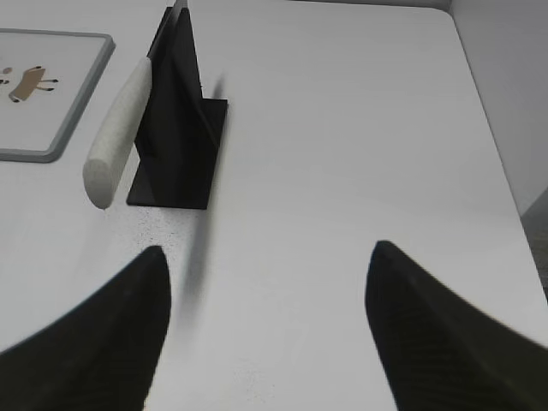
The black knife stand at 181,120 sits 40.6 cm from the camera.
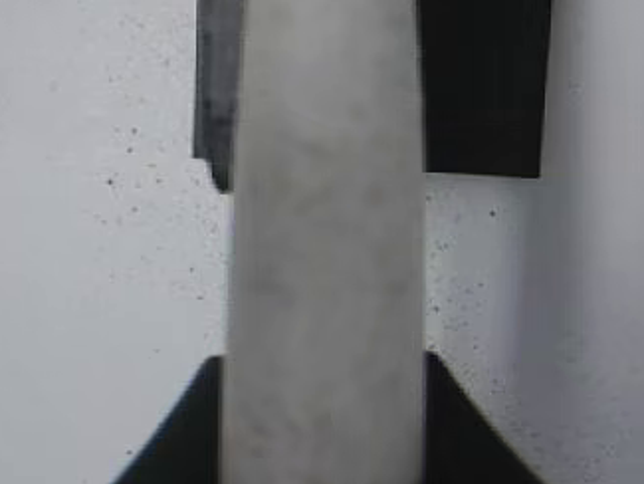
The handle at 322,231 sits 8.6 cm from the camera.
